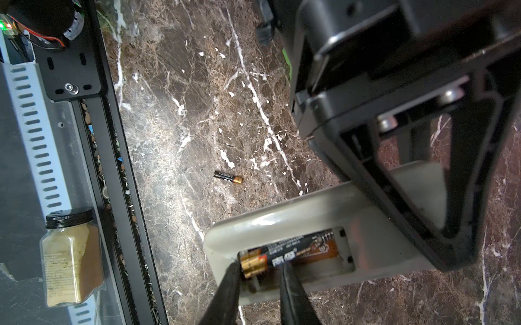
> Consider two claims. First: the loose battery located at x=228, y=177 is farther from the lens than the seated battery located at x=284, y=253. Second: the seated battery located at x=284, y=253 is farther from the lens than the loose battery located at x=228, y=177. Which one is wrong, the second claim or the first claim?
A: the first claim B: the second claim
B
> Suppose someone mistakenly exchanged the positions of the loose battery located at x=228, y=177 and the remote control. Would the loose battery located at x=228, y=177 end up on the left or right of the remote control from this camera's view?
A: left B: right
B
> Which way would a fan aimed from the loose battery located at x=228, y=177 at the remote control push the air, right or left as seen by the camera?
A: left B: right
B
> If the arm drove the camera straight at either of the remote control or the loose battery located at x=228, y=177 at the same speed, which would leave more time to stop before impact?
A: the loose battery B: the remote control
A
